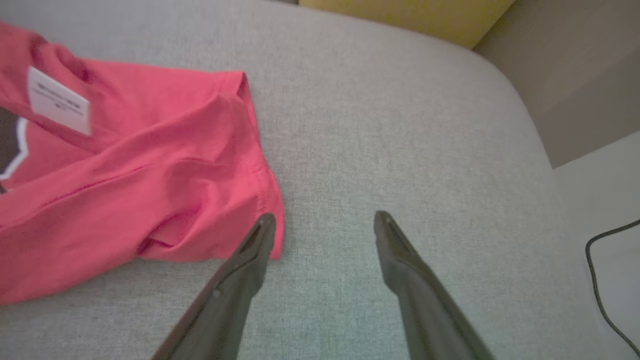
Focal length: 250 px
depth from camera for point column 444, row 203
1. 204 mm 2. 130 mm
1.

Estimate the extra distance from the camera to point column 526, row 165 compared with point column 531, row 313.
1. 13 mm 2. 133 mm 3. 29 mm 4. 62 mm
4.

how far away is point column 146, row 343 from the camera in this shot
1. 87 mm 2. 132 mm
2.

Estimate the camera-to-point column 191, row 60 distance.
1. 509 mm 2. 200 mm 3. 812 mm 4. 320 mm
2.

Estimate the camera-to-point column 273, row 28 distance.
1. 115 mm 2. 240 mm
2.

